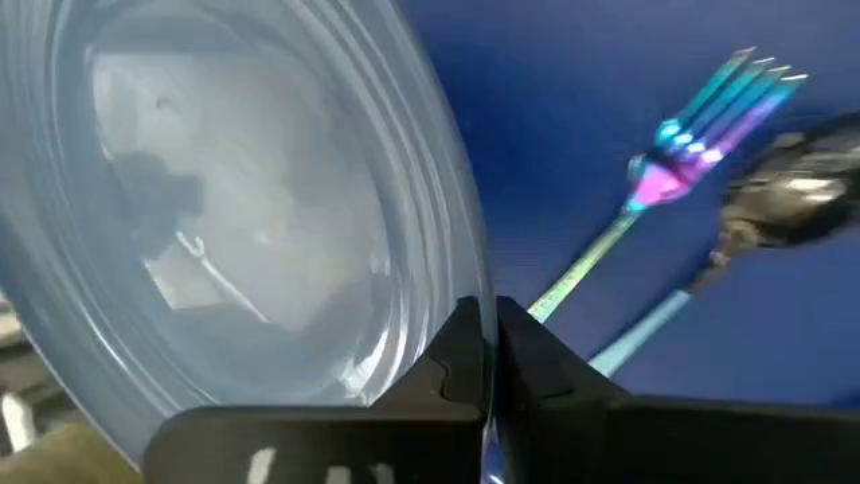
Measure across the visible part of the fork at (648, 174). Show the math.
Real span ~ 2.5 cm
Endpoints: (633, 158), (674, 201)
Span in the image = sqrt((674 - 633)**2 + (201 - 158)**2) = 59 px
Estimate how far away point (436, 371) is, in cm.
6.8
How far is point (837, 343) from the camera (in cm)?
17.8
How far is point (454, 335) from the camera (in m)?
0.08
